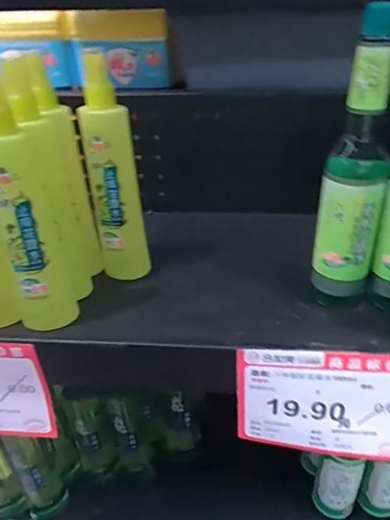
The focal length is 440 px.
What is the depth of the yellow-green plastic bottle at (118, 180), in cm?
40.3
